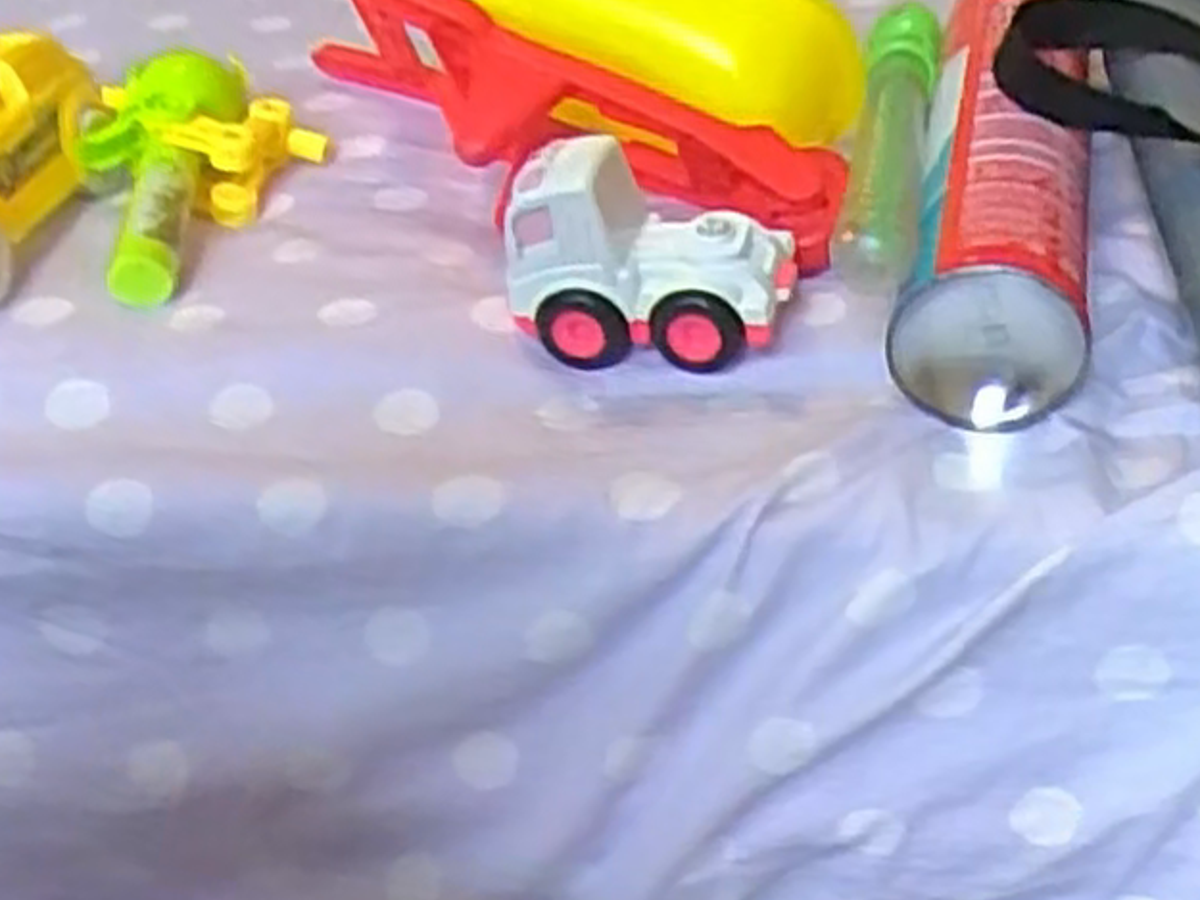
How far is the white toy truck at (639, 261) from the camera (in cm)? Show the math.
Edges: (503, 252), (794, 252)
Real span: about 10.4 cm
Span in the image = 794 - 503 = 291 px
Focal length: about 1420 px
Distance = focal length * real span / span in the image = 1420 * 10.4 / 291 = 50.7 cm
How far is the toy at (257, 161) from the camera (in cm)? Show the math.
Edges: (196, 207), (331, 140)
Real span: about 6.4 cm
Span in the image = sqrt((331 - 196)^2 + (207 - 140)^2) = 151 px
Distance = focal length * real span / span in the image = 1420 * 6.4 / 151 = 60.2 cm
